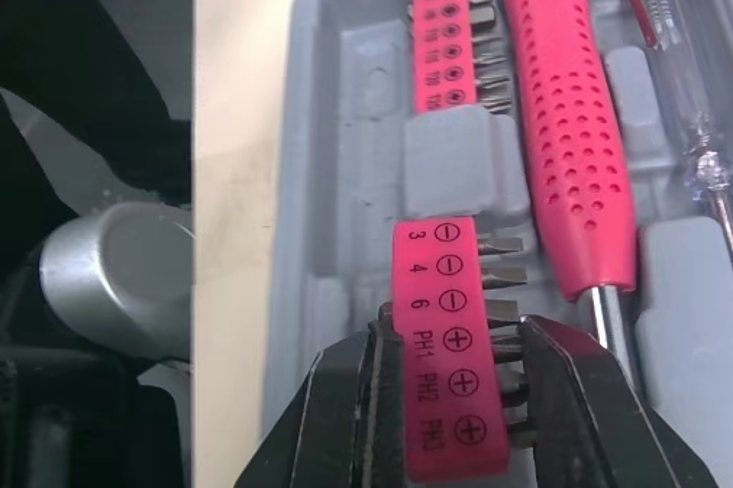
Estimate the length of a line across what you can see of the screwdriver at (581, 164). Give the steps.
Physical size ≈ 2.2 cm
Opposite edges: (528, 175), (623, 156)
Size in the image = sqrt((623 - 528)^2 + (175 - 156)^2) = 97 px
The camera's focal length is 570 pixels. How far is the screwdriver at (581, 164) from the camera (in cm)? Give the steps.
Depth = focal length * physical size / size in the image = 570 * 2.2 / 97 = 12.9 cm
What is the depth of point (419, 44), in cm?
15.6
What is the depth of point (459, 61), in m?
0.150
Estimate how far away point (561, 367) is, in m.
0.078
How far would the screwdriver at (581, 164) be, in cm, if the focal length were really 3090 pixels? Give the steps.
Depth = focal length * physical size / size in the image = 3090 * 2.2 / 97 = 70.1 cm
